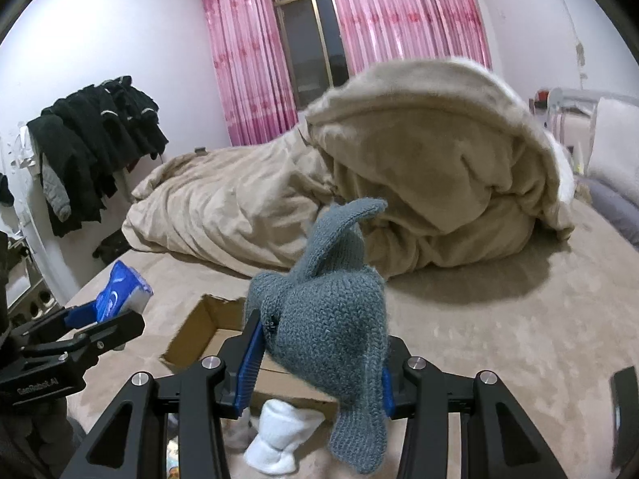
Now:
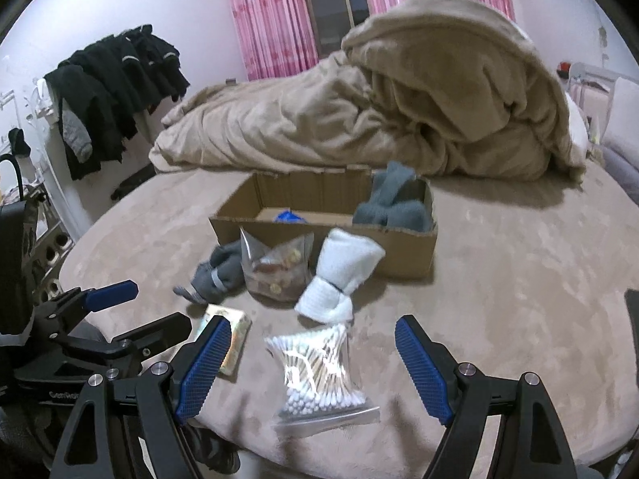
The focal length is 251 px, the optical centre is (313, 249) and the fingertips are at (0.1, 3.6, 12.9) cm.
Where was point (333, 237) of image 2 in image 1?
[270, 406]
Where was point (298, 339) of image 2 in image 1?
out of view
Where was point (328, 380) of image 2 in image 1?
out of view
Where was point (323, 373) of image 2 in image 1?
out of view
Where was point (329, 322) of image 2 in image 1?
[272, 474]
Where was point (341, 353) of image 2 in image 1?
out of view
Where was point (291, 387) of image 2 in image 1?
out of view
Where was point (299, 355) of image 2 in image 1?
out of view
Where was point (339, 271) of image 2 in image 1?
[277, 439]
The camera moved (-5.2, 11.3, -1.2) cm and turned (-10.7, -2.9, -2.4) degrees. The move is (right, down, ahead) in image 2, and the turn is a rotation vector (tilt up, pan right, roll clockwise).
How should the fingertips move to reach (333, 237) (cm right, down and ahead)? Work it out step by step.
Match in image 1: (270, 406)
Lens distortion: too large to triangulate
Depth by eye ~ 22.7 cm
Right of the camera = (x - centre x) * depth / focal length = (333 - 313) * 22.7 / 251 = 1.8 cm
Down from the camera = (y - centre y) * depth / focal length = (237 - 249) * 22.7 / 251 = -1.1 cm
Offset = (right, down, depth) - fingertips = (1.8, -1.1, 22.7) - (0.1, 3.6, 12.9) = (1.7, -4.7, 9.8) cm
Between the fingers? no
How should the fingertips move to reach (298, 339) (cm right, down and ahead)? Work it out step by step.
Match in image 1: out of view, so can't triangulate
Depth by eye ~ 19.8 cm
Right of the camera ~ -1.2 cm
Down from the camera ~ 7.4 cm
Offset = (right, down, depth) - fingertips = (-1.2, 7.4, 19.8) - (0.1, 3.6, 12.9) = (-1.3, 3.8, 6.9) cm
Between the fingers? no
